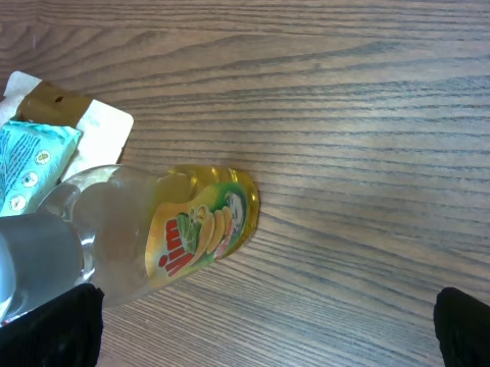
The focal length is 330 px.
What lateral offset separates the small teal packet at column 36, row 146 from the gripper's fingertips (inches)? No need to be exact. From here, 8 inches left.
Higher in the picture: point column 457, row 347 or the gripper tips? In the picture, the gripper tips appear higher than point column 457, row 347.
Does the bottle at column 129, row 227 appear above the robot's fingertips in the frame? Yes.
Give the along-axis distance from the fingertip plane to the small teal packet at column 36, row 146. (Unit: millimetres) About 175 millimetres along the axis.
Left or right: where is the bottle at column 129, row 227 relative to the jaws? Left!
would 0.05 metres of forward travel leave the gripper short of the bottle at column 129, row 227 No
